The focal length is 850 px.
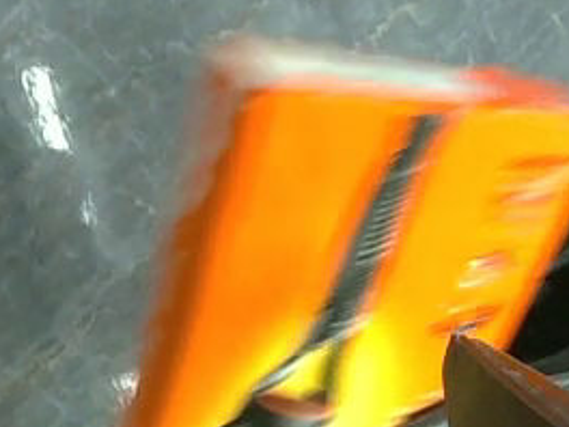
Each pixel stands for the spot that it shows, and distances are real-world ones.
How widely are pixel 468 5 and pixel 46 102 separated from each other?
1.084ft

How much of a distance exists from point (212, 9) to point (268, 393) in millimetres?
235

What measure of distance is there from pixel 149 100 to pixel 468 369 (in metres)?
0.251

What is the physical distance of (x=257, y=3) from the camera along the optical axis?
413 mm

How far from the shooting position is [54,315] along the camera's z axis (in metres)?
0.322

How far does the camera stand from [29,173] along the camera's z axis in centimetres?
31.6

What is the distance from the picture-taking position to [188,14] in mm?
380

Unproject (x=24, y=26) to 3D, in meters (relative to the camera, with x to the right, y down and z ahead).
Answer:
(-0.099, -0.071, 0.317)

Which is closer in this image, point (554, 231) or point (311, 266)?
point (311, 266)

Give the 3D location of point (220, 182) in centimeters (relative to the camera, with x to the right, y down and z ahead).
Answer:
(-1.3, -0.6, 17.0)

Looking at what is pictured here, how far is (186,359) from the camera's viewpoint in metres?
0.186

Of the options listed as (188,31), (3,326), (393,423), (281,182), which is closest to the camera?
(281,182)

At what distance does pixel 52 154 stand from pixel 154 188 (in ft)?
0.170

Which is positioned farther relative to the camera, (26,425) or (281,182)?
(26,425)

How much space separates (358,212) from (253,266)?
1.04 inches

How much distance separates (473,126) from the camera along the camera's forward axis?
0.188 meters

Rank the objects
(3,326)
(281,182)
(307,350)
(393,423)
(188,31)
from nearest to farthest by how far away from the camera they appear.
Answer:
(281,182) < (307,350) < (393,423) < (3,326) < (188,31)

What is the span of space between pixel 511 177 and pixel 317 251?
0.164 ft

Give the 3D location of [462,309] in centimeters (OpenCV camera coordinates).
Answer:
(4.5, 2.5, 21.9)

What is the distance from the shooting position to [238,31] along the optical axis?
40.2cm

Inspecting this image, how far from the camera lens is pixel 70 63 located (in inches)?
13.05

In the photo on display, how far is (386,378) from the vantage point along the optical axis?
21.9 cm

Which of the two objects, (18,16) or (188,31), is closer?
(18,16)
